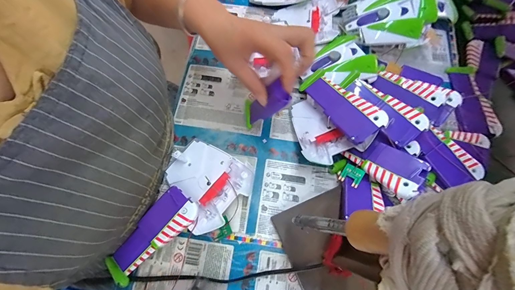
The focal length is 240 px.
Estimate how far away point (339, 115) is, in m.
0.301
